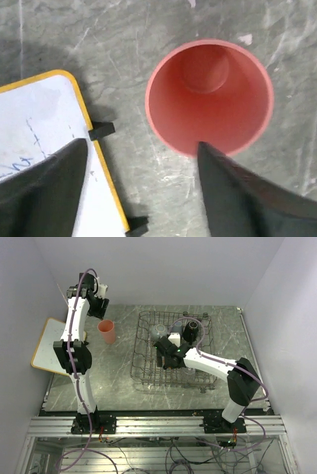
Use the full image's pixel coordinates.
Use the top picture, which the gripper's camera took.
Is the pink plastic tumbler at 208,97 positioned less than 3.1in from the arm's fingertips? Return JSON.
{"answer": false}
